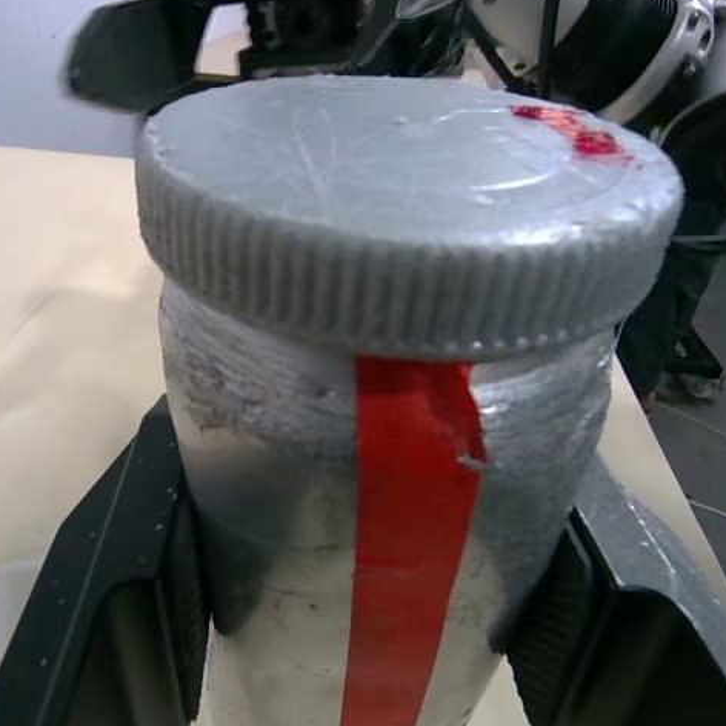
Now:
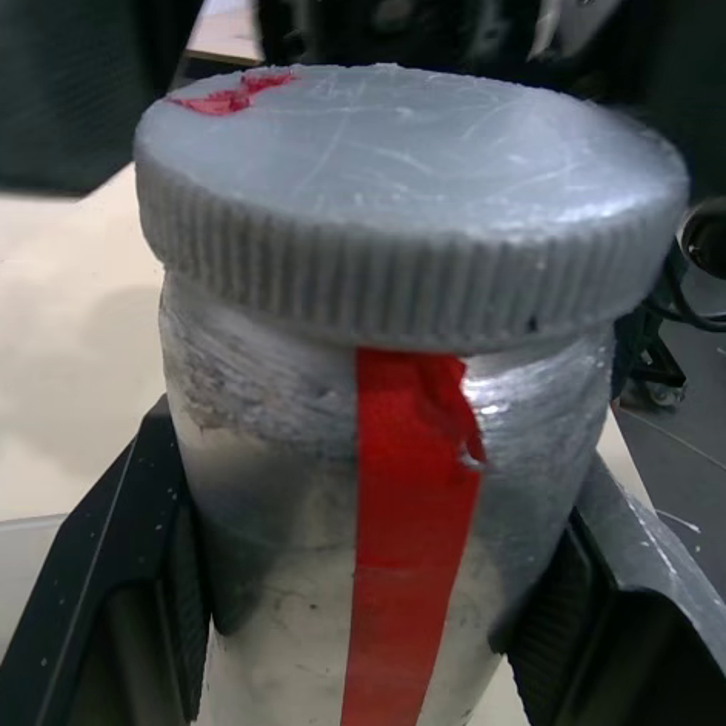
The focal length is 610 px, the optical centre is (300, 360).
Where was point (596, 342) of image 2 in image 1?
on the gripper
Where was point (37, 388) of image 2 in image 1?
[93, 417]
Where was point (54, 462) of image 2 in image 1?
hidden
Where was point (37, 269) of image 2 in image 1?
[83, 303]
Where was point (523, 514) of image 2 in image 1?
on the gripper
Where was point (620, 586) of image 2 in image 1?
on the gripper
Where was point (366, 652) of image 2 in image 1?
on the gripper
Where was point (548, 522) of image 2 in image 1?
on the gripper
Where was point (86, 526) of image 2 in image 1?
on the gripper
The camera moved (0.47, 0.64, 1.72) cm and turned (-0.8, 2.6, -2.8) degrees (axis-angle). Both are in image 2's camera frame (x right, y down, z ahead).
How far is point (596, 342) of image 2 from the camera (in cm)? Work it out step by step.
Match in image 1: it moves with the camera, so can't triangulate
Depth ≈ 5.7 cm
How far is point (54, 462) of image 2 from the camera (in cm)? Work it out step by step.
Match in image 1: hidden, so can't triangulate
Depth ≈ 26.2 cm
